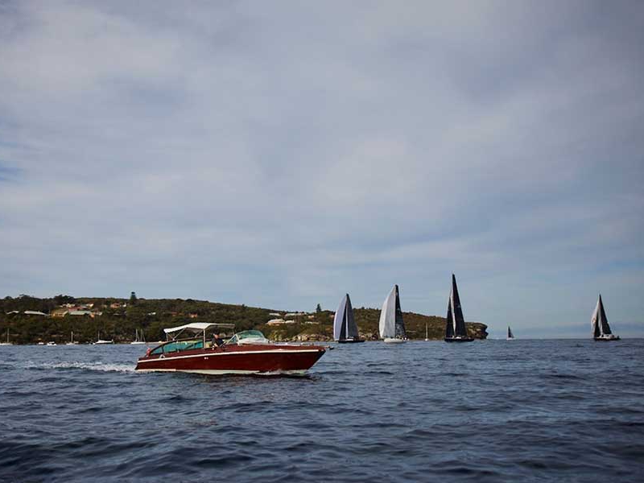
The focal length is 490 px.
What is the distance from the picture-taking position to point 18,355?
71.1 metres

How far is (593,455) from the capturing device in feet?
37.0

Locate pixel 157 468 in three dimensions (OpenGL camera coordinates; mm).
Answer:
(-3474, -4807, -10123)

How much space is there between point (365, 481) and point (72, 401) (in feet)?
54.6

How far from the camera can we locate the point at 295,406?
18.7 meters

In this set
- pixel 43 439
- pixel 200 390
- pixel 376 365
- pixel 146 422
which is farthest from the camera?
pixel 376 365

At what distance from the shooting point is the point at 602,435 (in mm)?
13234

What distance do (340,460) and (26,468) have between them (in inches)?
265

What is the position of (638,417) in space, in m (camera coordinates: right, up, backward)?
(9.78, -5.48, -15.88)

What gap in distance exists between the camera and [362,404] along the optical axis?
19.1 metres

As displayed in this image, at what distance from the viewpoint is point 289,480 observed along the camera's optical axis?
30.4 ft

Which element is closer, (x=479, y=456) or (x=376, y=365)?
(x=479, y=456)

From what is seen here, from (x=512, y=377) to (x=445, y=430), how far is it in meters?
17.5

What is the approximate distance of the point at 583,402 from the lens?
19105 millimetres

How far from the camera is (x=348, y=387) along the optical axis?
81.3 feet

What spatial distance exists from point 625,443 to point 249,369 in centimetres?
2005

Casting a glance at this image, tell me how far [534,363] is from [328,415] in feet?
107

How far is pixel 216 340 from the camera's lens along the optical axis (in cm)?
3051

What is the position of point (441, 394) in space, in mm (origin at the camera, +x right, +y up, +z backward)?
(5174, -6726, -21778)

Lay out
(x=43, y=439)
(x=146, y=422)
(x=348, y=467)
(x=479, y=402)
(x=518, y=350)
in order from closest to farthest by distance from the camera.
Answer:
(x=348, y=467) → (x=43, y=439) → (x=146, y=422) → (x=479, y=402) → (x=518, y=350)

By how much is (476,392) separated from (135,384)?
60.0ft

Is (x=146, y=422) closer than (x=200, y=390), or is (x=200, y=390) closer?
(x=146, y=422)

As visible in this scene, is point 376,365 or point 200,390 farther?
point 376,365
